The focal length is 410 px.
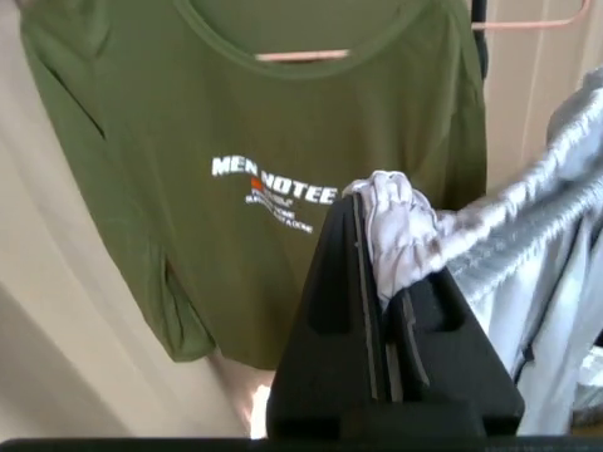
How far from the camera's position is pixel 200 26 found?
36.4 centimetres

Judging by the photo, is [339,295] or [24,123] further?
[24,123]

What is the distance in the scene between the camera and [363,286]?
0.298ft

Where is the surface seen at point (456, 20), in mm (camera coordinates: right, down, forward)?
(121, -160, 308)

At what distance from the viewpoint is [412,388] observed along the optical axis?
74 millimetres

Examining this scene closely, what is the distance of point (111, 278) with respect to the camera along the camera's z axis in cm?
61.7

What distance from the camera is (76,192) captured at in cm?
52.5

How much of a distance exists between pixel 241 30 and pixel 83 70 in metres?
0.176

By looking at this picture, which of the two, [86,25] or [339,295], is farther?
[86,25]

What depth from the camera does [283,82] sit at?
1.222ft

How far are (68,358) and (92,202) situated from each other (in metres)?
0.349

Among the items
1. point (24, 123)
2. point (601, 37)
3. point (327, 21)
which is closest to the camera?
point (327, 21)

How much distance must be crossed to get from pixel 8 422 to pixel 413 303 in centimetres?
76.6

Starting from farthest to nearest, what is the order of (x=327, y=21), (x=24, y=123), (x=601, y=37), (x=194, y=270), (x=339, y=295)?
(x=601, y=37), (x=194, y=270), (x=24, y=123), (x=327, y=21), (x=339, y=295)

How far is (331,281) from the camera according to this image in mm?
93

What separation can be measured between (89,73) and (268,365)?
18.70 inches

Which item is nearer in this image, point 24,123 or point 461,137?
point 461,137

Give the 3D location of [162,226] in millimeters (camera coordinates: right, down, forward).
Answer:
(-174, 0, 537)

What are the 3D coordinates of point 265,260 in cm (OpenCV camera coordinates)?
(-4.4, 4.4, 53.6)

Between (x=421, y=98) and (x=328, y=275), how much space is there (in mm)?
293

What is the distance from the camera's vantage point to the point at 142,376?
78.6cm

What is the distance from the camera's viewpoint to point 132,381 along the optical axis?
2.596 ft

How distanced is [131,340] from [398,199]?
0.711 m
